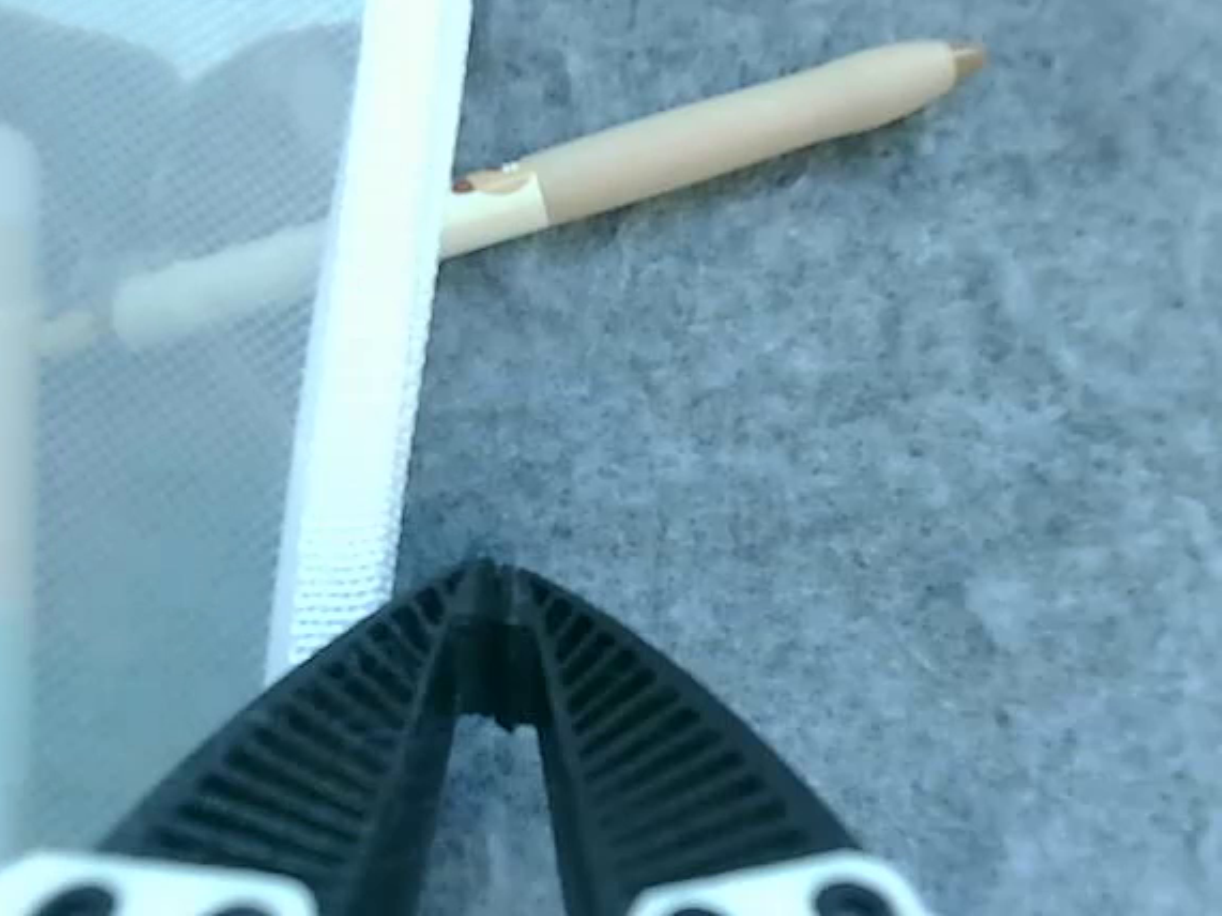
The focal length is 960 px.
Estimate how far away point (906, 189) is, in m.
0.14
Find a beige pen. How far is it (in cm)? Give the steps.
Pixel: (711, 133)
Edge pixels: (695, 103), (718, 176)
Span in the image = √((718 - 695)² + (176 - 103)²) = 77 px
Physical span ≈ 1.1 cm
Depth = focal length · physical span / span in the image = 960 · 1.1 / 77 = 13.7 cm
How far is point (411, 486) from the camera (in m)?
0.14
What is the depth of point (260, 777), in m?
0.09
